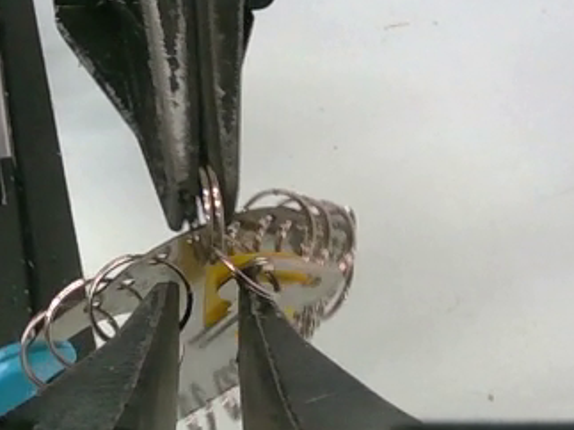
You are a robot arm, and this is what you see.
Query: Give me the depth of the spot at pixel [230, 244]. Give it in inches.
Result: approximately 6 in
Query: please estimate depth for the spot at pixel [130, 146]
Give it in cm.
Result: approximately 54 cm
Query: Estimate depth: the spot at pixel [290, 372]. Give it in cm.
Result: approximately 9 cm
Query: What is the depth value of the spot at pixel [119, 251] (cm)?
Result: approximately 50 cm
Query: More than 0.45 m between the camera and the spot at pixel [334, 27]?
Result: yes
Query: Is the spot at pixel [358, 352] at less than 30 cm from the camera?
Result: no
